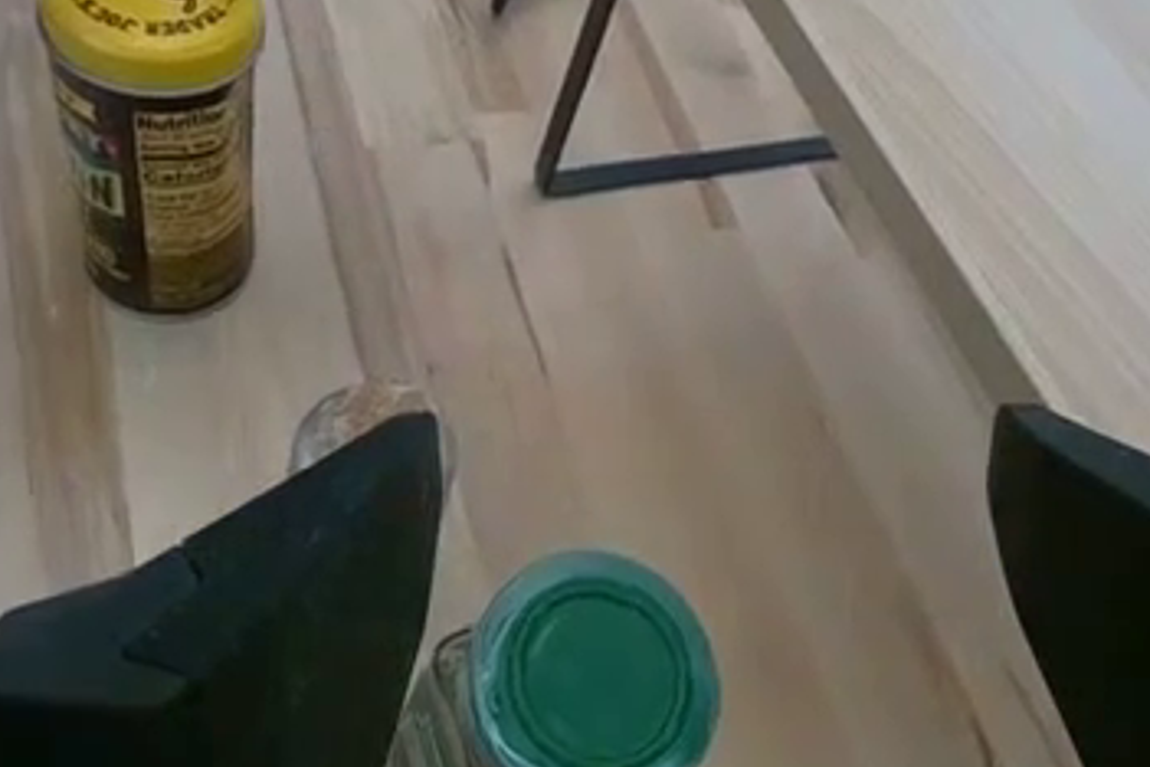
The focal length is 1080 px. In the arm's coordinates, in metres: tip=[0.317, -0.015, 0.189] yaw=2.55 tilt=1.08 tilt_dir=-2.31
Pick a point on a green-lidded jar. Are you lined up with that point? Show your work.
Green-lidded jar: pixel (581, 663)
Where the gripper would land if lowered straight down: (546, 727)
Offset right in the image ≈ 0.005 m
Offset up in the image ≈ 0.012 m
Image right, in the arm's axes = (cos(yaw), sin(yaw)) = (cos(2.55), sin(2.55)) = (-0.830, 0.558)
Image up, in the arm's axes = (-sin(yaw), cos(yaw)) = (-0.558, -0.830)
Move = offset right * image right + offset up * image up = 0.005 * (-0.830, 0.558) + 0.012 * (-0.558, -0.830) = (-0.011, -0.007) m
New position = tip + move = (0.317, -0.015) + (-0.011, -0.007) = (0.306, -0.022) m
Distance to move = sqrt((-0.011)^2 + (-0.007)^2) = 0.013 m
Lined up (within 0.02 m)? 0.013 < 0.02, so yes
